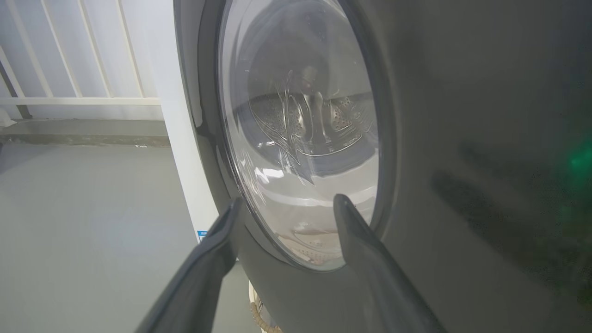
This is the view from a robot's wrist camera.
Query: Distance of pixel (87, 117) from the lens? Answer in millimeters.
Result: 1265 mm
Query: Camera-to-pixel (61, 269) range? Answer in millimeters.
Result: 572 mm
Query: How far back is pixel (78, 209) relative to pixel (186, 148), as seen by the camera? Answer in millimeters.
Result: 329 mm
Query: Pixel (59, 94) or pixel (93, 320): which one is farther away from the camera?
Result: Pixel (59, 94)
